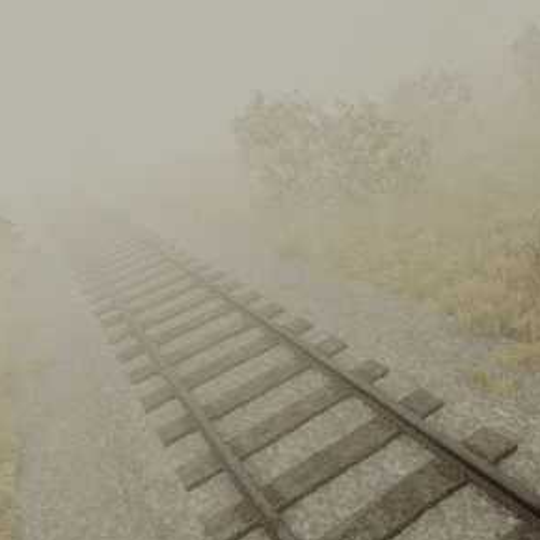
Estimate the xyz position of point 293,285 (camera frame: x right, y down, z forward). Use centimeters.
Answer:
(48, 28, 1094)

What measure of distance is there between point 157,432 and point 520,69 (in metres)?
19.1

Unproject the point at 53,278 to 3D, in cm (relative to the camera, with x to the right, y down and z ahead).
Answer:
(-596, 20, 1816)

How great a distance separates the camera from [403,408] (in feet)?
18.7

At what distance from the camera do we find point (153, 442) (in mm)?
7350

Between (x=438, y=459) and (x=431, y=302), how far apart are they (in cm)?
364

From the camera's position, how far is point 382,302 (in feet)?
30.0

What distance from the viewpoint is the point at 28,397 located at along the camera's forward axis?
34.5ft

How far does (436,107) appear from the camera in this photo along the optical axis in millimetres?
20810

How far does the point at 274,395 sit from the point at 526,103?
60.9 feet

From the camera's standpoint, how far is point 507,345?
22.3ft

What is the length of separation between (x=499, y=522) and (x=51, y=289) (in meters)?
14.8

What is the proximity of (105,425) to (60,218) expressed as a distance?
862 inches

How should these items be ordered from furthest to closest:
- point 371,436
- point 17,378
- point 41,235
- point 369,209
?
point 41,235 → point 369,209 → point 17,378 → point 371,436

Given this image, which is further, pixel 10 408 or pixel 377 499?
pixel 10 408

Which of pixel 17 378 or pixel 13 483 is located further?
pixel 17 378

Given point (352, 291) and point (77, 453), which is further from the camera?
point (352, 291)

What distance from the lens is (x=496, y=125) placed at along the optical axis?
61.5 feet

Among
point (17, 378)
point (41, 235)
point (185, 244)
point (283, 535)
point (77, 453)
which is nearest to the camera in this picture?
point (283, 535)

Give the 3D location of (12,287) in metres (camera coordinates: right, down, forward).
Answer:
(-6.95, 0.45, 17.97)

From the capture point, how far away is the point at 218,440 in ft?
21.0

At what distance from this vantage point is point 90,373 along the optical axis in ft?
33.9
